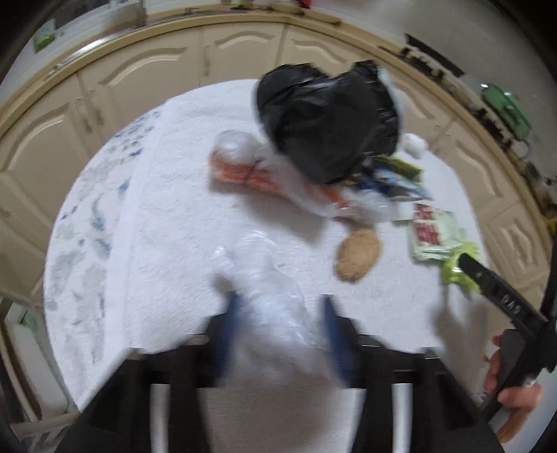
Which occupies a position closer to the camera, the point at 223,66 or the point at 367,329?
the point at 367,329

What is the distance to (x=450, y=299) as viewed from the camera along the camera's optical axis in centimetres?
21.1

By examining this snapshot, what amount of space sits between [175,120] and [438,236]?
384 mm

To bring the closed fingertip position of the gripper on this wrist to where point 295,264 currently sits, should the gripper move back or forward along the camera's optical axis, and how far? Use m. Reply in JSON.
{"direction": "forward", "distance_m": 0.064}

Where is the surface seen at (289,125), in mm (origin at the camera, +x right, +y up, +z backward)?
(7, 79, -129)

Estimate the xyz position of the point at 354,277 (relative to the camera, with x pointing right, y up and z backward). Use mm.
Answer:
(67, -29, -186)

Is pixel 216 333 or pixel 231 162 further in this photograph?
pixel 231 162

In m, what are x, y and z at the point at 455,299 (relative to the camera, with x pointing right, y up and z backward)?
(0.235, -0.072, -0.212)

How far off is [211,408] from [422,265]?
0.264m

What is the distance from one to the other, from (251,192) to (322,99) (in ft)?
0.412

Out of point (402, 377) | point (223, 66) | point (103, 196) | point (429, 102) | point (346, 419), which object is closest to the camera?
point (402, 377)

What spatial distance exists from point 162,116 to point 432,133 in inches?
32.94

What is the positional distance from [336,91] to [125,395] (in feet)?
0.578

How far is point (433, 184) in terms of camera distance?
0.940 ft

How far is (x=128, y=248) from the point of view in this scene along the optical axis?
0.170m

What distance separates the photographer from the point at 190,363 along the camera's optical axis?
0.207ft

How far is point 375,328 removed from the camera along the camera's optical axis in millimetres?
182

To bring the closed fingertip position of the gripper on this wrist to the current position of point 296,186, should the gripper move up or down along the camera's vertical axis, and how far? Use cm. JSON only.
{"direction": "up", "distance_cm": 8.4}

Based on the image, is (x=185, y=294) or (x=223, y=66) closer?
(x=185, y=294)

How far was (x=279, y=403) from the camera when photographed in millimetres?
129

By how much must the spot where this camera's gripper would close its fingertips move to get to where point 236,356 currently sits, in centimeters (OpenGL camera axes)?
(-3.1, -4.6, -1.1)

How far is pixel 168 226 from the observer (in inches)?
7.34

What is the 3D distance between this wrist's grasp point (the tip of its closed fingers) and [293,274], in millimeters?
62

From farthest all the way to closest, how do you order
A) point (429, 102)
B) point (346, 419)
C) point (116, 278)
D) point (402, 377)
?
1. point (429, 102)
2. point (116, 278)
3. point (346, 419)
4. point (402, 377)

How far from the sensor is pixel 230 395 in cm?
12.6

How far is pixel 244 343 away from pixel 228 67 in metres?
0.949

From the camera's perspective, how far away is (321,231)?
213 millimetres
